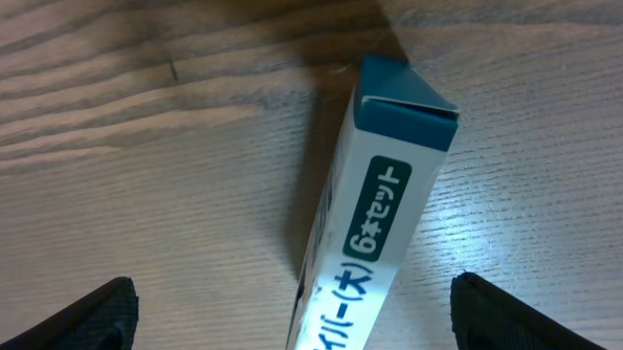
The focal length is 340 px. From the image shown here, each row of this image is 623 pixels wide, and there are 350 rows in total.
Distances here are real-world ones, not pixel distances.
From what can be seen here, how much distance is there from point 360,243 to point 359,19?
0.092m

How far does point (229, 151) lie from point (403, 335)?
15.3 cm

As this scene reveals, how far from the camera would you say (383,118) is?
0.070 meters

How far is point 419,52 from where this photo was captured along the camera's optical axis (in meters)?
0.137

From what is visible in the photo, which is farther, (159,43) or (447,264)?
(447,264)

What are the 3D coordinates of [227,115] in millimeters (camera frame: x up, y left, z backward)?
(27, 38, -154)

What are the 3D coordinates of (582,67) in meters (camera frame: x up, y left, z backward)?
(0.043, -0.108, -0.136)

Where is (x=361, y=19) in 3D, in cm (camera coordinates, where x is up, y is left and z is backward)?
(6.1, -2.0, -13.3)

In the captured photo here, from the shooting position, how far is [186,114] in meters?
0.155

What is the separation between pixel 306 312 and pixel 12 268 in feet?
0.707

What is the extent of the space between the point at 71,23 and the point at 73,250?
12.9 centimetres

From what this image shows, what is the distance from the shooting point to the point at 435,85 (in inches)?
5.60

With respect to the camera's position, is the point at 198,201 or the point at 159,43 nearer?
the point at 159,43

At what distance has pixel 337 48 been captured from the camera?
138 millimetres

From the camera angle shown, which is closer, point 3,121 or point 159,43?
point 159,43

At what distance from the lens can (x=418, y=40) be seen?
0.135m

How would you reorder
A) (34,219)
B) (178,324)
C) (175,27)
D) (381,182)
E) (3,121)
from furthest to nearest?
(178,324)
(34,219)
(3,121)
(175,27)
(381,182)

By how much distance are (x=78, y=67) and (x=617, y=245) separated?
0.271 m

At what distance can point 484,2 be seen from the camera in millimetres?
128

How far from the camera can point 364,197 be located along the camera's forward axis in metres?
0.079

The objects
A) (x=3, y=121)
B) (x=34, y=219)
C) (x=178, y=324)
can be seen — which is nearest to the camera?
(x=3, y=121)

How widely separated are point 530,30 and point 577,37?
1.8cm

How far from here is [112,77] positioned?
14.9cm
